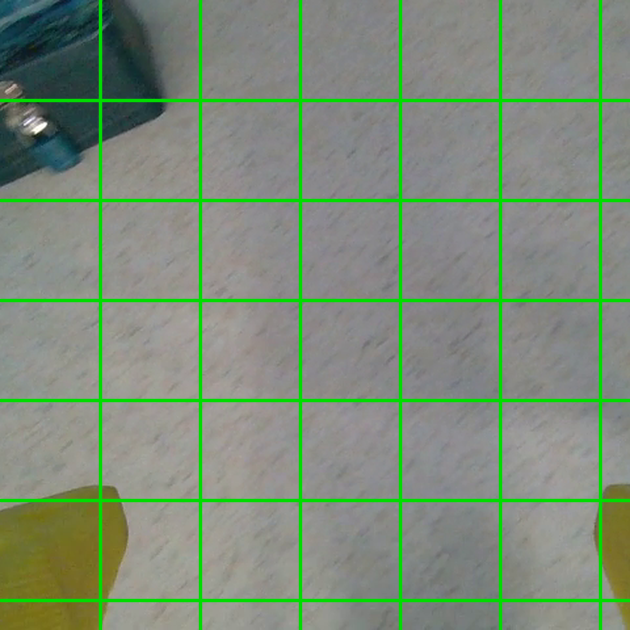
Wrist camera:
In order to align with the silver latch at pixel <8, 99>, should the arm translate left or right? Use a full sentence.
In this image, the silver latch at pixel <8, 99> sits on the gripper's left.
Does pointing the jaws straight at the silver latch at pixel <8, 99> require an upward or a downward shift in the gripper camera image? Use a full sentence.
Aiming the end effector at the silver latch at pixel <8, 99> requires, in the camera image, a move up.
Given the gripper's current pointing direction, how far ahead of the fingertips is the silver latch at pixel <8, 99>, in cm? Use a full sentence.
Ignoring sideways offset, the silver latch at pixel <8, 99> is ahead of the fingertips along the gripper's pointing direction by 29.3cm.
